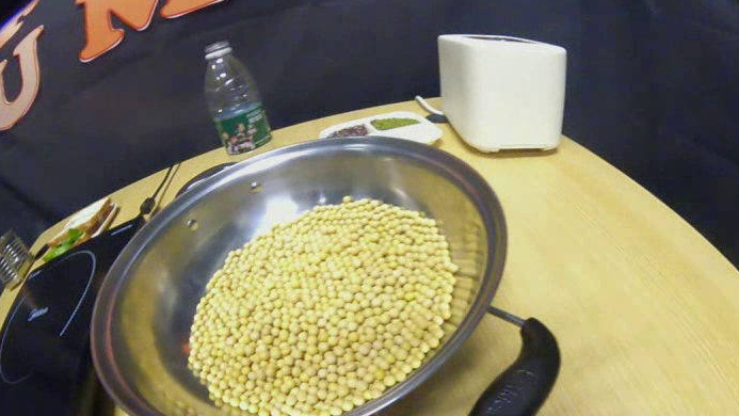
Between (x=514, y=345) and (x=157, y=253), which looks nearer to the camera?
(x=514, y=345)

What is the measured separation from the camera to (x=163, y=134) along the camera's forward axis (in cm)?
60.6

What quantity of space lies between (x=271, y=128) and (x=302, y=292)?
1.816 ft

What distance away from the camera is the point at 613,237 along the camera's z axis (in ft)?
0.74

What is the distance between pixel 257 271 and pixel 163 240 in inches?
3.41

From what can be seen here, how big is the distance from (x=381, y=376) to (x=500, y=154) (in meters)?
0.32

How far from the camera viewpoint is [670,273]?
180mm

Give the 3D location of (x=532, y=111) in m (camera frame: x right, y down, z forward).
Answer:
(0.170, -0.128, 0.329)

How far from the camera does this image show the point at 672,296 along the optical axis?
16.2cm

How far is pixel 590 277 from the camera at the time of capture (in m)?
0.20

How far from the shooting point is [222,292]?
0.730 feet

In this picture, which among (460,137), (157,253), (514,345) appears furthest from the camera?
(460,137)

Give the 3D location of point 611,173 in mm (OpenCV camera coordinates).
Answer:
(266, -61, 314)

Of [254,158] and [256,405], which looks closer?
[256,405]

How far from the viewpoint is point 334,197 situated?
27.6 cm

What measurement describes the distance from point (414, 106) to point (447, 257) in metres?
0.47

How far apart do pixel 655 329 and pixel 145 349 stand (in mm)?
329

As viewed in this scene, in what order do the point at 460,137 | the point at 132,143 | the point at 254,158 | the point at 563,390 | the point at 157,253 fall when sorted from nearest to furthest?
the point at 563,390, the point at 157,253, the point at 254,158, the point at 460,137, the point at 132,143

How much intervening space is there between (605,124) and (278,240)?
769 millimetres

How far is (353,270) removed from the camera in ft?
0.70

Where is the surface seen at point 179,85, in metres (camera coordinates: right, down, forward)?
(-0.371, -0.297, 0.563)

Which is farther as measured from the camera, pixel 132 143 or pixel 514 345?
pixel 132 143

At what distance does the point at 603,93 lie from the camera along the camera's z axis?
2.006 ft
